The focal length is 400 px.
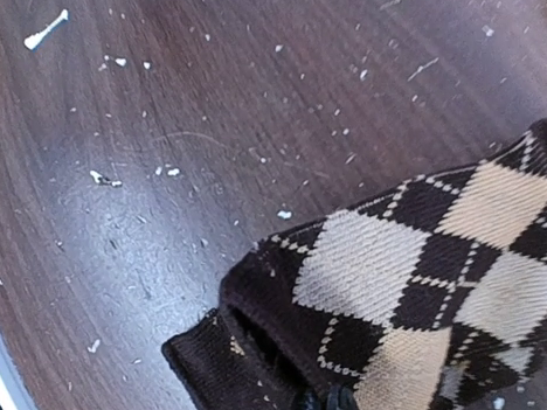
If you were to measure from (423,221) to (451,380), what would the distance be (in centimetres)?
6.4

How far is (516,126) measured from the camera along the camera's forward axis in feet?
0.49

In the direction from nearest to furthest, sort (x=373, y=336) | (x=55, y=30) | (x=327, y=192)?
(x=373, y=336)
(x=327, y=192)
(x=55, y=30)

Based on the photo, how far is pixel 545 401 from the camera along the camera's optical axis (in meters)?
0.13

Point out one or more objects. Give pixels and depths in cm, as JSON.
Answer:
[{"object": "argyle sock", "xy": [466, 266], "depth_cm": 12.3}]

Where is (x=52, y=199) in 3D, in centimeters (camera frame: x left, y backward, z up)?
(10.6, -17.0, 0.2)

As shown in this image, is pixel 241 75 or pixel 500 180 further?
pixel 241 75

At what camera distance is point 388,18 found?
6.52 inches

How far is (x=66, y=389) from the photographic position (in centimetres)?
15.5

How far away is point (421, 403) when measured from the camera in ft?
0.39

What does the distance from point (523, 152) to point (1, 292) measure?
243 mm

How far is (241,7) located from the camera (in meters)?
0.17

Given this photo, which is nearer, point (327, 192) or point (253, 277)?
point (253, 277)

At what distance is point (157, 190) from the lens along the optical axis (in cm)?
16.4

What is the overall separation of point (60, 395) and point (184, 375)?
7.3 cm

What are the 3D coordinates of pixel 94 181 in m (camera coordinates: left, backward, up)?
(0.082, -0.168, 0.010)

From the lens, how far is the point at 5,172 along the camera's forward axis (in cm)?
17.6

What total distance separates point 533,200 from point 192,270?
13.6 cm
